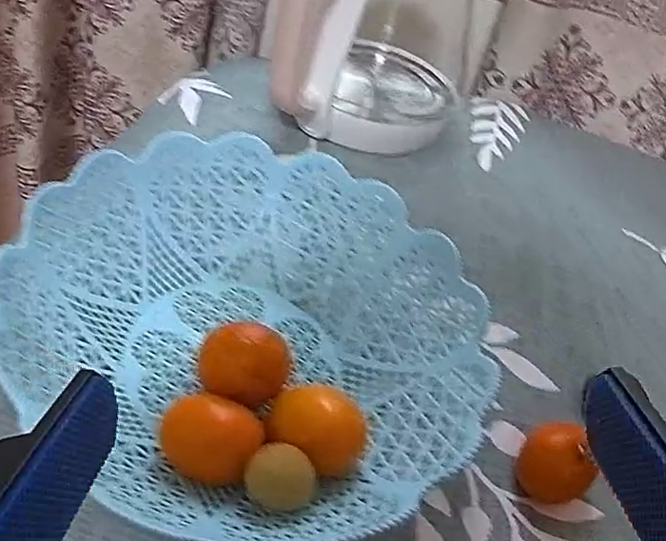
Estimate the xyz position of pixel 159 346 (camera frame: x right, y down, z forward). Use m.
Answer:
(-0.082, 0.037, 0.270)

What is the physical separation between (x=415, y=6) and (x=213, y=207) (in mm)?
238

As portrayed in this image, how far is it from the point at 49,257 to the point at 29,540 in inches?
7.68

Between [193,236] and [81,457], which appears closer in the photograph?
[81,457]

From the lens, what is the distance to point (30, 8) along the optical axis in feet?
1.91

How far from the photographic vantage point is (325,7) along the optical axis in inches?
14.71

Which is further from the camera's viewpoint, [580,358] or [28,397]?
[580,358]

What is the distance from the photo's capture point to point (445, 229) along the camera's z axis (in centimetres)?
39.8

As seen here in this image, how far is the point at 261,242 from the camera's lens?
320 mm

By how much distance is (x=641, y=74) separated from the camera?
23.05 inches

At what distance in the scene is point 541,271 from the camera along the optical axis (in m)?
0.38

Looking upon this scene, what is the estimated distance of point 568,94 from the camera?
0.62 m

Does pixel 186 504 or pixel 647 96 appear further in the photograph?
pixel 647 96

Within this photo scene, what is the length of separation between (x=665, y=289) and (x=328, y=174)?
276mm

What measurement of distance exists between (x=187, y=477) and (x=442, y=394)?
11.5cm

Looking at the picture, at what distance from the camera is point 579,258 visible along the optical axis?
40.4 centimetres

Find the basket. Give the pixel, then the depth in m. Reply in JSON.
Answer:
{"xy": [86, 236], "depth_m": 0.265}

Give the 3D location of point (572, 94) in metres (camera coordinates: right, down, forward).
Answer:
(0.279, -0.200, 0.619)
